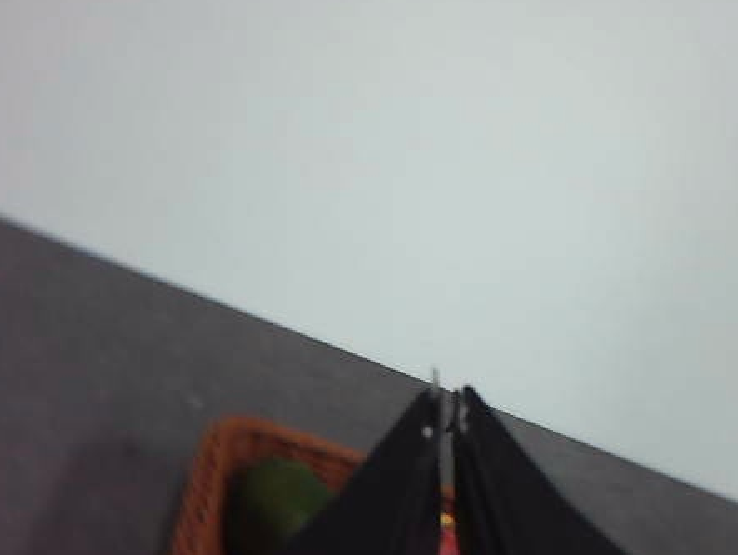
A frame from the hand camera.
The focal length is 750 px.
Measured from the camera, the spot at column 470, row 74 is 71.3 cm away.
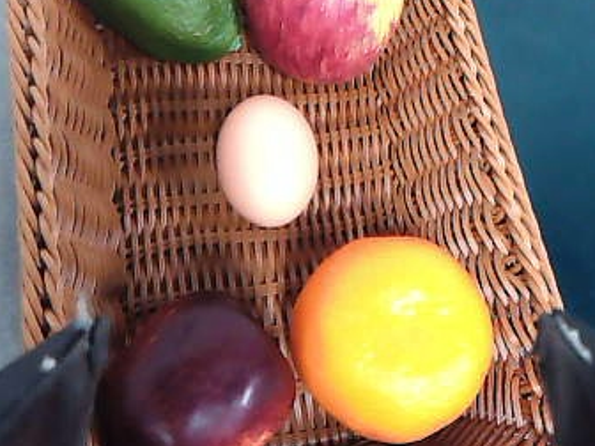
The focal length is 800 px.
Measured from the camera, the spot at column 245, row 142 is 33.2 cm away.
